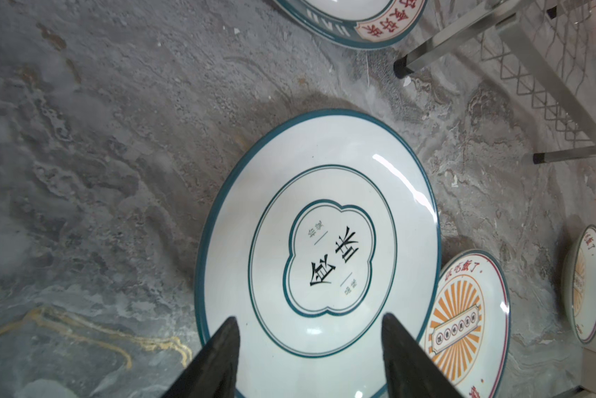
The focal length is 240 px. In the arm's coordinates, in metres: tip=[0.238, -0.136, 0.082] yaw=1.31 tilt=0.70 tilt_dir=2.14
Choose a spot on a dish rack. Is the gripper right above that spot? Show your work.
Dish rack: at (538, 61)
Spot straight below the gripper: (263, 280)
Error right in the picture ≈ 0.180 m
Error up in the picture ≈ 0.139 m
Picture right, in the arm's axes = (cos(yaw), sin(yaw)) = (cos(1.31), sin(1.31)) = (0.258, 0.966)
Picture up, in the arm's axes = (-sin(yaw), cos(yaw)) = (-0.966, 0.258)
Move = error right × picture right + error up × picture up = 0.180 × (0.258, 0.966) + 0.139 × (-0.966, 0.258) = (-0.088, 0.210) m
Target = tip + move = (0.238, -0.136) + (-0.088, 0.210) = (0.150, 0.074) m
Distance to move = √((-0.088)² + 0.210²) = 0.228 m
Lined up (within 0.02 m)? 0.228 ≥ 0.02, so no
